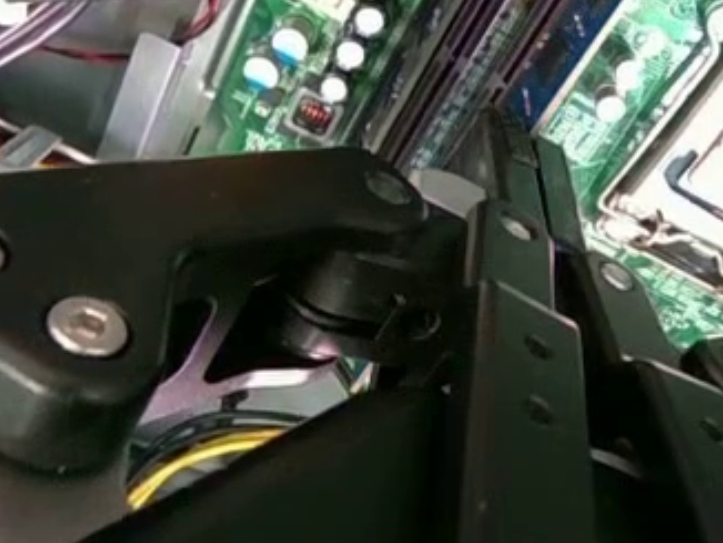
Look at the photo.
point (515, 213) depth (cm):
12.9
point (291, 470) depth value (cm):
7.6
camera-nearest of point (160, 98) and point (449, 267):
point (449, 267)
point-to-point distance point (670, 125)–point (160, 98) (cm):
12.1
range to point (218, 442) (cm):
22.1
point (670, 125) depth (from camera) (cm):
19.1
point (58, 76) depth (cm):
22.6
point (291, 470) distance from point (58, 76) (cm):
17.8
